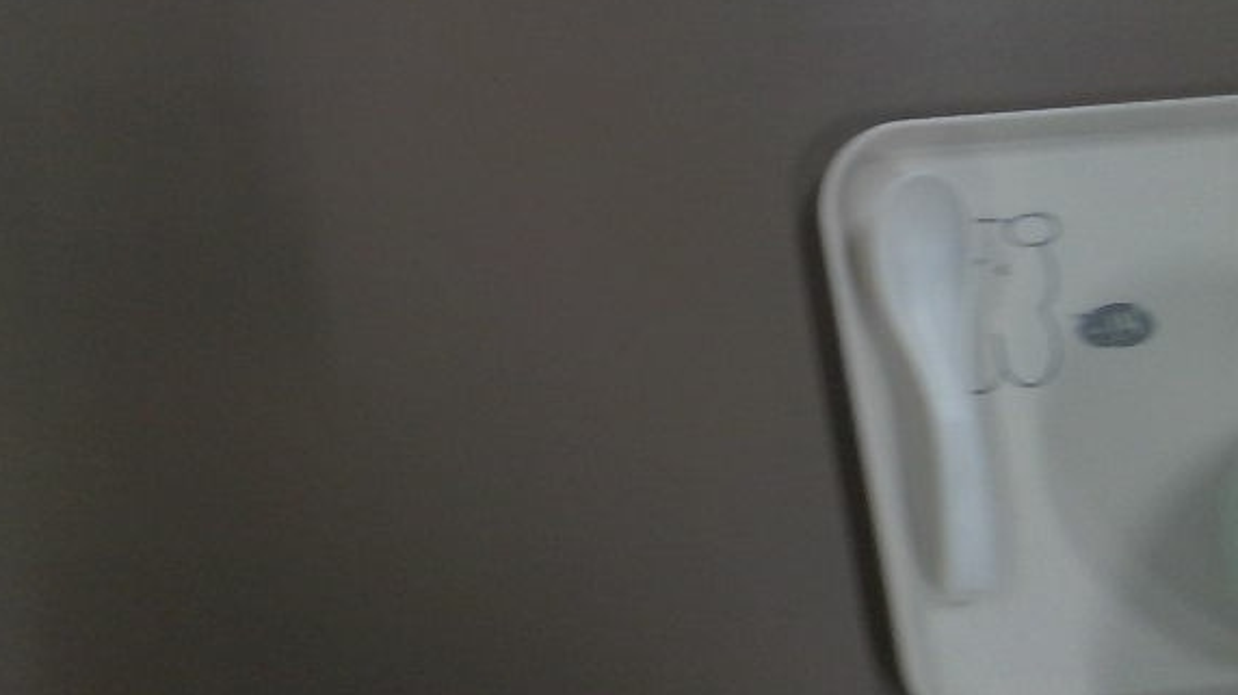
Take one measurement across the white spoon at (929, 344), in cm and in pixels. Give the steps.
Physical size ~ 14.5 cm
Endpoints: (913, 177), (954, 599)
Size in the image = sqrt((954 - 913)**2 + (599 - 177)**2) = 424 px
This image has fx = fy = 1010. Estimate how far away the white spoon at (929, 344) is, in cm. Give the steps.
Distance = focal length * physical size / size in the image = 1010 * 14.5 / 424 = 34.5 cm
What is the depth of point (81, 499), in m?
0.317
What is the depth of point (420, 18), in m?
0.344
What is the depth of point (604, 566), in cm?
32.9
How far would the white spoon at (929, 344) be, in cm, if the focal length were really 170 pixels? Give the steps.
Distance = focal length * physical size / size in the image = 170 * 14.5 / 424 = 5.8 cm
